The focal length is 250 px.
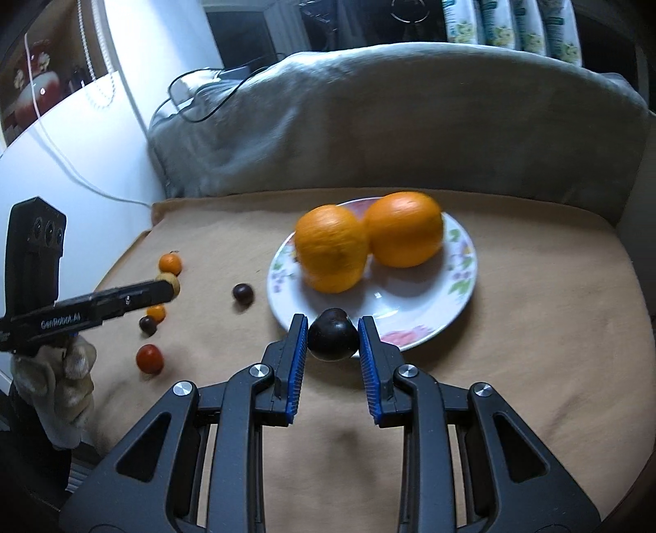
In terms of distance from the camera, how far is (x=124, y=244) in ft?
1.364

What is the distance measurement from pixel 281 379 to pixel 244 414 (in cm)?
2.0

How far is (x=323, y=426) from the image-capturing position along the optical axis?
0.483ft

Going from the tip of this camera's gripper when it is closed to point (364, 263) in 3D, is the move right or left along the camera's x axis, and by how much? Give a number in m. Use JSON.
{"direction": "right", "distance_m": 0.026}

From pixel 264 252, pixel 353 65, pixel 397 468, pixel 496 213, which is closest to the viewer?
pixel 397 468

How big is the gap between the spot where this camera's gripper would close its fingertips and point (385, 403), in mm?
63

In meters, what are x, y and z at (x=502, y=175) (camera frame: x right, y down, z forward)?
(0.197, -0.096, 0.227)

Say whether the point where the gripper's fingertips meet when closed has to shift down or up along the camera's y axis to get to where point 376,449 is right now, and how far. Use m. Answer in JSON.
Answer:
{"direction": "down", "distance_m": 0.085}

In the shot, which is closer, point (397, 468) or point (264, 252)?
point (397, 468)

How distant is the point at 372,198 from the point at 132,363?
13.80 inches

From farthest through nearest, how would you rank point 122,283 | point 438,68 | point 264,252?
point 122,283, point 264,252, point 438,68

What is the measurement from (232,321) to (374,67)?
29.7 cm

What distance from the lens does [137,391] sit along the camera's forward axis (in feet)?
0.618

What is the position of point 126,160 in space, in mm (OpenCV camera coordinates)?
(-436, -212, 383)

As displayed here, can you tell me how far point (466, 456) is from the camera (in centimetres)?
5.1

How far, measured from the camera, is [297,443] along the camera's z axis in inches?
5.50

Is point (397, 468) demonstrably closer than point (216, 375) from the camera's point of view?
Yes

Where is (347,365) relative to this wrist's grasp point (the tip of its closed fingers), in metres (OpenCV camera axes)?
(0.012, 0.043, 0.049)

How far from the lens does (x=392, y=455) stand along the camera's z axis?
0.121 metres

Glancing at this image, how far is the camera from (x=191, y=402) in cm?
6.0

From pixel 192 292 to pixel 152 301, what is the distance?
0.137m

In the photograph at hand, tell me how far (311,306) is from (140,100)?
0.582 metres

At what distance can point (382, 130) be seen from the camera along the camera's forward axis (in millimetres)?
247

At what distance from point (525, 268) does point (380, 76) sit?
0.235 m

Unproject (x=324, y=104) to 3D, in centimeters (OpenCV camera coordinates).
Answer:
(-0.5, -17.1, 24.2)

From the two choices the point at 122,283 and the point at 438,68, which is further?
the point at 122,283

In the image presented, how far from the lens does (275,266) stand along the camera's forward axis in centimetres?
23.5
